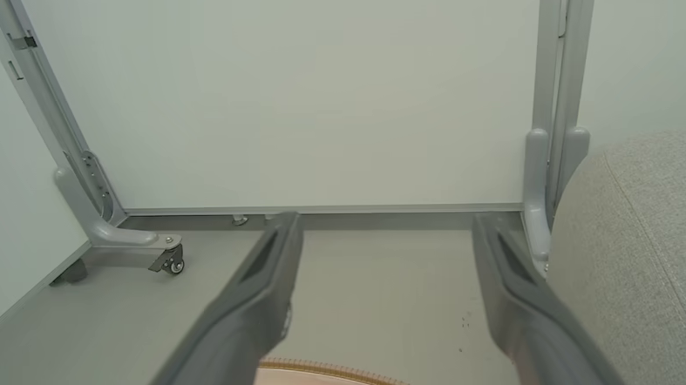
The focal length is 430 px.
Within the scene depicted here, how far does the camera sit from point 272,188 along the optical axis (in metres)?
0.95

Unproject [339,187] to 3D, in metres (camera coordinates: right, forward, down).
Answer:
(-0.007, 0.909, -0.009)

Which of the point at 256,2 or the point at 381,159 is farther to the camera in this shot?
the point at 381,159

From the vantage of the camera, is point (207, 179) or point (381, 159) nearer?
point (381, 159)

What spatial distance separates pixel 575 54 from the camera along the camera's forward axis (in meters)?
0.67

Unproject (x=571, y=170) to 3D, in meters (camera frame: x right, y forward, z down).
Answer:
(0.420, 0.758, -0.040)

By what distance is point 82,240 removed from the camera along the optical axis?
0.94m

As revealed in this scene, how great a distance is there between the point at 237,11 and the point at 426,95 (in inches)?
14.46

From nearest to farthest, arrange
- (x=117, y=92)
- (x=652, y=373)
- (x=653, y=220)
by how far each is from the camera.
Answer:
(x=652, y=373) → (x=653, y=220) → (x=117, y=92)

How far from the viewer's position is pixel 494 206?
846 mm

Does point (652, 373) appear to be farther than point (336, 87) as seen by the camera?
No

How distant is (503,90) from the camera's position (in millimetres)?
731

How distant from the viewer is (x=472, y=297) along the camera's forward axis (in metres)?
0.73

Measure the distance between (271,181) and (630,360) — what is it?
75.2cm

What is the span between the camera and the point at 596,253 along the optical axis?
1.278 ft

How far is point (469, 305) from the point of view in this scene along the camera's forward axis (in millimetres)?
722

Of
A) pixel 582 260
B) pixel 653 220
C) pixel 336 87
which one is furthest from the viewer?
pixel 336 87

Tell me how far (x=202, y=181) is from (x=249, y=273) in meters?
0.94

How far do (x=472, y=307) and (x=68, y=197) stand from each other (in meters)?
0.83

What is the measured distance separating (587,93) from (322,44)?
46.7cm

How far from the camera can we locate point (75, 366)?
774 mm

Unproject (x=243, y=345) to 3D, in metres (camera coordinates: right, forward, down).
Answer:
(-0.018, 0.077, 0.027)

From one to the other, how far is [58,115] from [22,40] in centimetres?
15.7
